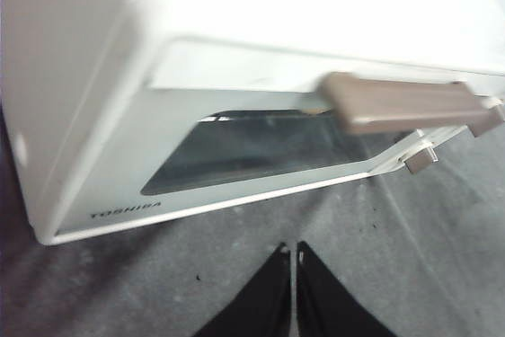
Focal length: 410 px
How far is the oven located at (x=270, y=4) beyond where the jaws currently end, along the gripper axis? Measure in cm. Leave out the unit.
3.7

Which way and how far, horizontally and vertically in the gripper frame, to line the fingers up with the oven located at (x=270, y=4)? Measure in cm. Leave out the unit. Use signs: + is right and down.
(-0.8, -7.2)

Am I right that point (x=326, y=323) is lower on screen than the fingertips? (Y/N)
Y

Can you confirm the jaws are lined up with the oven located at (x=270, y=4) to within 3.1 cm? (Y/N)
N

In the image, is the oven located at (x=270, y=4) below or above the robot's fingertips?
above

